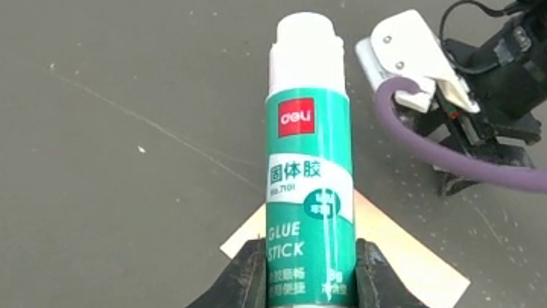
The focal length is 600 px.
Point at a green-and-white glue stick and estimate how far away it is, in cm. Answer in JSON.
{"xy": [310, 232], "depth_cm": 12.5}
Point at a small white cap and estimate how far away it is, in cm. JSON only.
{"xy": [307, 50], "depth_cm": 14.1}
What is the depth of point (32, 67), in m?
0.48
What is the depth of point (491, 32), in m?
0.61
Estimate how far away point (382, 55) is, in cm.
35.3
